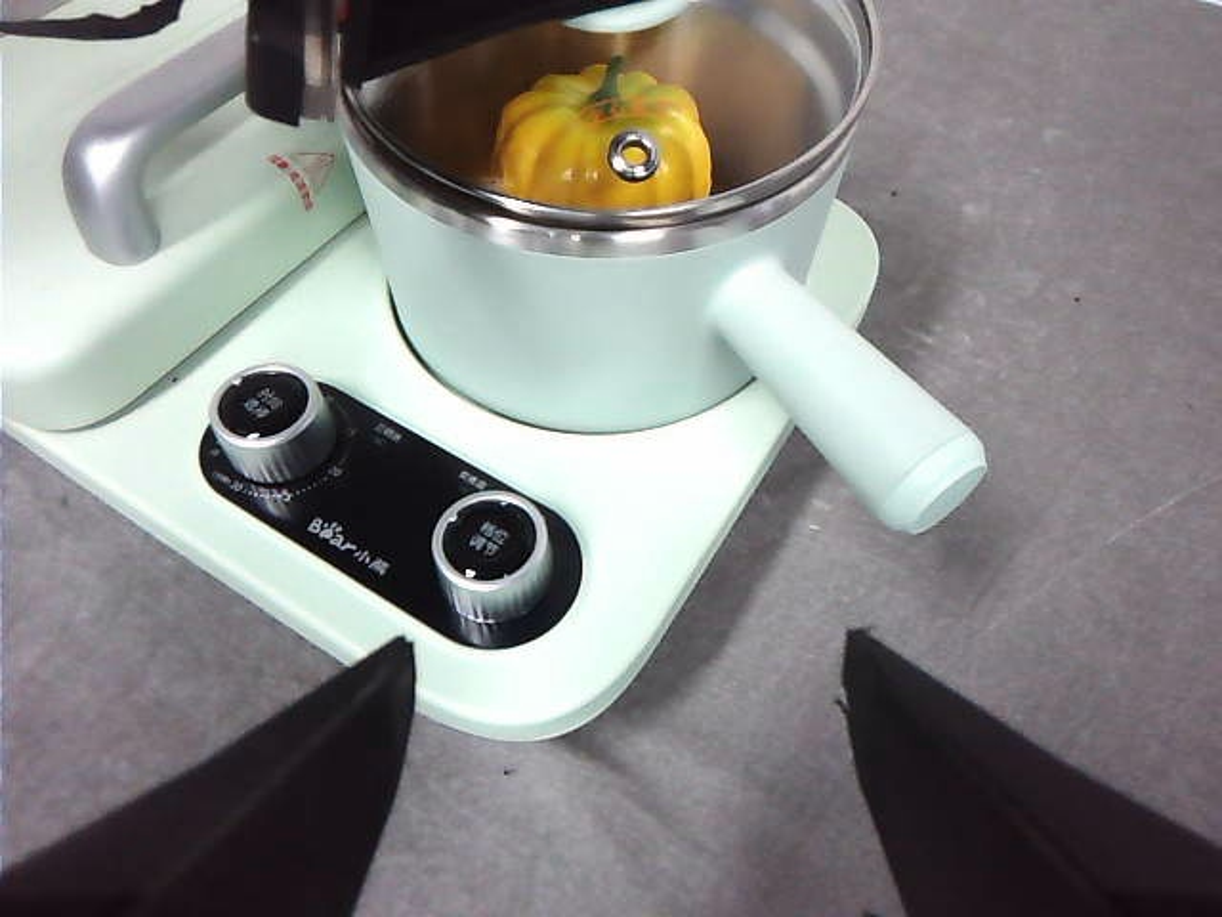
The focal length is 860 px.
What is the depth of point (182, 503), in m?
0.266
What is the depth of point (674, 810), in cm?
27.6
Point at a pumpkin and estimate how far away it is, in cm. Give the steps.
Location: (602, 134)
Edge pixels: (495, 133), (705, 133)
Apparent span = 705 - 495 = 210 px
Real span ≈ 7.5 cm
Depth = focal length × real span / apparent span = 860 × 7.5 / 210 = 30.7 cm
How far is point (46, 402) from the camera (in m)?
0.268
